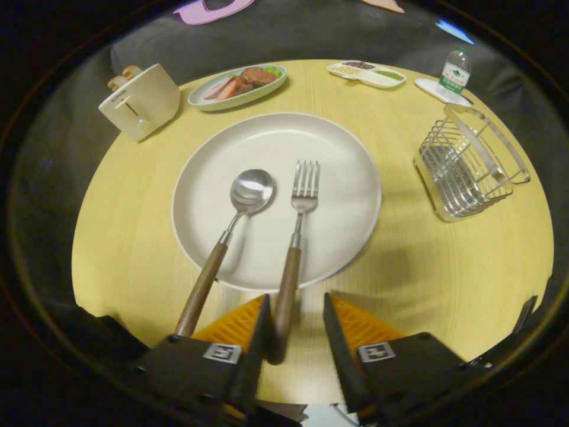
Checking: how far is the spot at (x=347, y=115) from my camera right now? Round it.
24 cm

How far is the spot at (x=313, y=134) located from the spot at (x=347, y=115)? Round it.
9 cm

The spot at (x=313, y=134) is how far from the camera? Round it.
21 cm

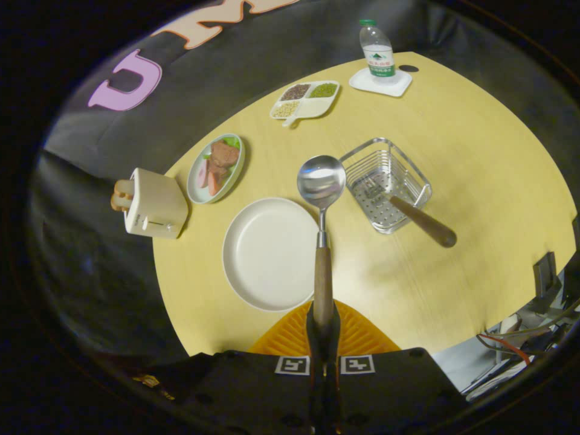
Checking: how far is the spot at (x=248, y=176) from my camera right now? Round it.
42 cm

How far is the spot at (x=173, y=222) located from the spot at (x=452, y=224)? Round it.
59 cm

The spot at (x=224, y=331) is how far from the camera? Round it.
35 cm

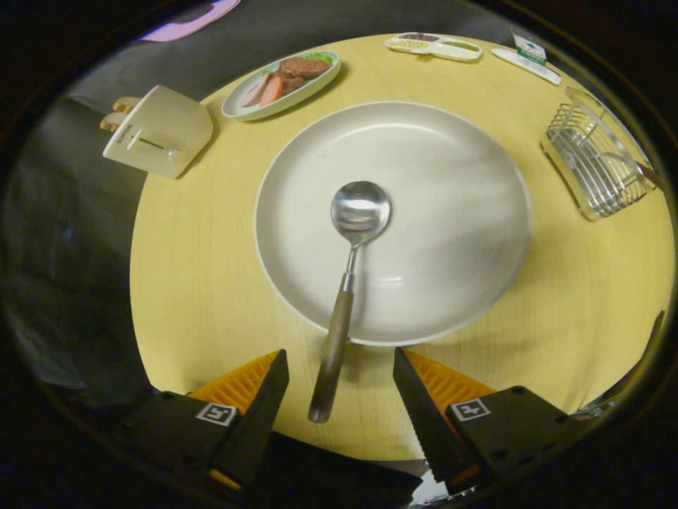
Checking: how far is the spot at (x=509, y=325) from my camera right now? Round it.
13 cm

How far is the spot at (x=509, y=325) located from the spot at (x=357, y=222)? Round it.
14 cm

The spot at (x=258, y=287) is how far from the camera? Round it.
20 cm

